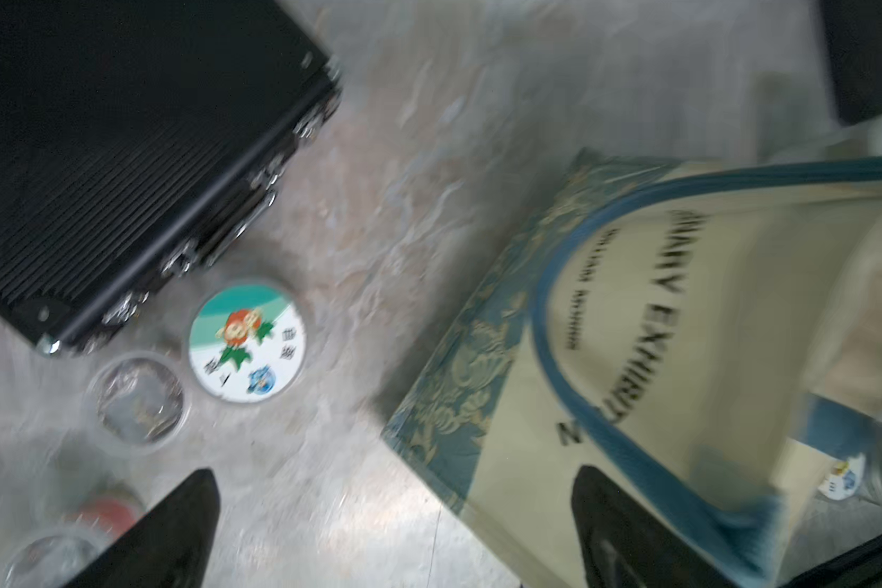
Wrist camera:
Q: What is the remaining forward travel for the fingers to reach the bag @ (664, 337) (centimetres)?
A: 8.5
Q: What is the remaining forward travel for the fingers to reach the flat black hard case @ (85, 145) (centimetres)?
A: 19.9
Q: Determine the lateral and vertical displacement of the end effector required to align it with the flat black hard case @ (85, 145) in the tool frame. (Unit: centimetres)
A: 21.6 to the left; 5.2 up
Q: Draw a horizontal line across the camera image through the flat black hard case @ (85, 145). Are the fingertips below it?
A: Yes
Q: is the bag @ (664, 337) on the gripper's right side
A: Yes
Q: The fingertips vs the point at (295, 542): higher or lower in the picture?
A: Higher
